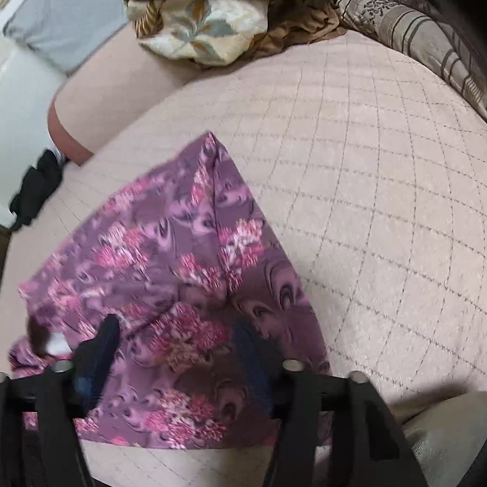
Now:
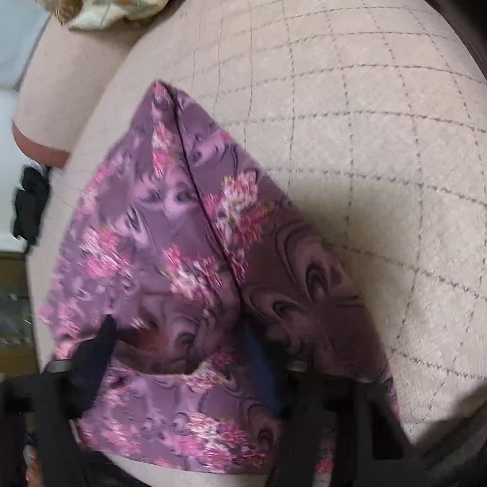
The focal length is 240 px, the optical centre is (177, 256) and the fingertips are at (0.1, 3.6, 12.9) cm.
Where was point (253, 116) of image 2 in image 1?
[270, 183]
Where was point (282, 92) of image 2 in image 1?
[295, 173]
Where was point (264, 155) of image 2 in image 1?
[270, 212]
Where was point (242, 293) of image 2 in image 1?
[232, 298]
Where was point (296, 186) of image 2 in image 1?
[286, 237]
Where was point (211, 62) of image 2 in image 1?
[251, 131]
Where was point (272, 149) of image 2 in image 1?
[276, 210]
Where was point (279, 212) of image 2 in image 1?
[272, 250]
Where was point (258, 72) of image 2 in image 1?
[284, 153]
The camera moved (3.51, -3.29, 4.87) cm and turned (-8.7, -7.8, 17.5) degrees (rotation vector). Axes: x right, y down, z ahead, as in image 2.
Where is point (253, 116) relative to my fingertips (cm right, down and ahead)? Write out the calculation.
Match in image 1: (270, 183)
Lens distortion: too large to triangulate
Depth by eye ~ 13.3 cm
Right of the camera ~ 5.0 cm
Down from the camera ~ -9.2 cm
Offset = (right, down, depth) - fingertips = (5.0, -9.2, 13.3) - (0.1, 3.6, 12.9) = (4.9, -12.8, 0.4) cm
Between the fingers? no
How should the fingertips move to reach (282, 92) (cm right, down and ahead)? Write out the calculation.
Match in image 1: (295, 173)
Lens distortion: too large to triangulate
Depth by eye ~ 11.4 cm
Right of the camera ~ 6.6 cm
Down from the camera ~ -10.3 cm
Offset = (right, down, depth) - fingertips = (6.6, -10.3, 11.4) - (0.1, 3.6, 12.9) = (6.5, -13.9, -1.5) cm
Between the fingers? no
